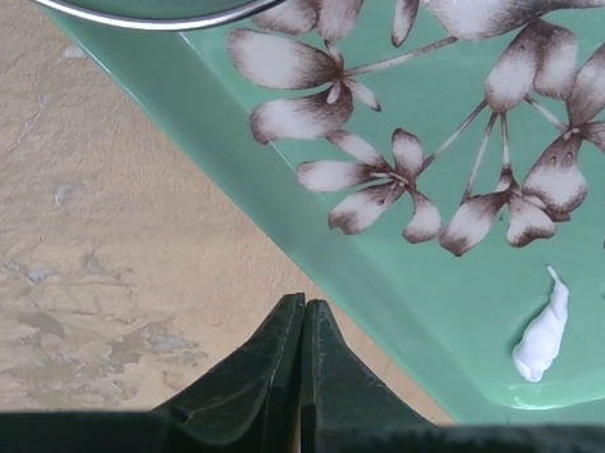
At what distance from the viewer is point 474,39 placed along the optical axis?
127mm

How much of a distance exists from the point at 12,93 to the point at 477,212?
135 mm

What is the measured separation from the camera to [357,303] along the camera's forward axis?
190 mm

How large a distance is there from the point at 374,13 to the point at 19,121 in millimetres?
100

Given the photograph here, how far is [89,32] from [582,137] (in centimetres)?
12.4

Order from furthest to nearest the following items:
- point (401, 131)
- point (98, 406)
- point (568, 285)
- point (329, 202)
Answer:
point (98, 406)
point (568, 285)
point (329, 202)
point (401, 131)

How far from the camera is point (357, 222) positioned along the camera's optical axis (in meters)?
0.17

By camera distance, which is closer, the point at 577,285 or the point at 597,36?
the point at 597,36

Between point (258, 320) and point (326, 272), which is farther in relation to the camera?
point (258, 320)

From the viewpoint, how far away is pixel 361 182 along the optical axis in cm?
16.2

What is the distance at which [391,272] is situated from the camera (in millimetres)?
193

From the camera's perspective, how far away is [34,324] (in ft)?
0.75

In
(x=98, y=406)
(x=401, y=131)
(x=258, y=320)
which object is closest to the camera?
(x=401, y=131)

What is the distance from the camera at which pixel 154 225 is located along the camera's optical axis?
183 mm

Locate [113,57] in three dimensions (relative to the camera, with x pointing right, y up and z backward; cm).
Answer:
(-3.7, 3.3, -11.0)

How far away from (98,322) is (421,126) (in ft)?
0.51

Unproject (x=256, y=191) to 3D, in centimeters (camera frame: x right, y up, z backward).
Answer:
(-1.2, 0.9, -15.0)

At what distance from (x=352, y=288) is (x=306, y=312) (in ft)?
0.21

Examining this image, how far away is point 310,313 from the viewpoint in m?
0.12

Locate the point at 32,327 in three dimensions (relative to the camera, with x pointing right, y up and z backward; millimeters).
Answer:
(-110, -41, -232)

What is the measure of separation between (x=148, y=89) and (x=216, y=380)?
65mm

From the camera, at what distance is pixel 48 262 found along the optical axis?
200mm
